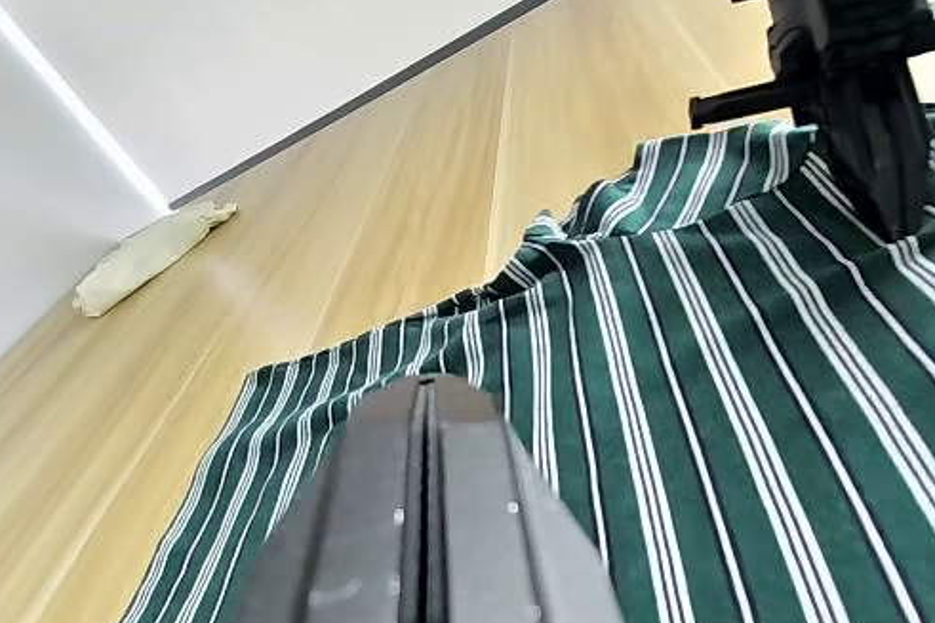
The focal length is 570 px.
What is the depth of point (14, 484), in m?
0.45
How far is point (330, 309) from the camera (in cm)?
41.6
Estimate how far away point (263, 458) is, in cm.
32.6
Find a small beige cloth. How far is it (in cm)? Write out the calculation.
Pixel: (147, 252)
Edge pixels: (73, 306), (213, 204)
Apparent span = √((213 − 73)² + (306 − 204)²) = 173 px
Physical span ≈ 20.7 cm
Depth = focal length × physical span ÷ apparent span = 570 × 20.7 ÷ 173 = 68.2 cm
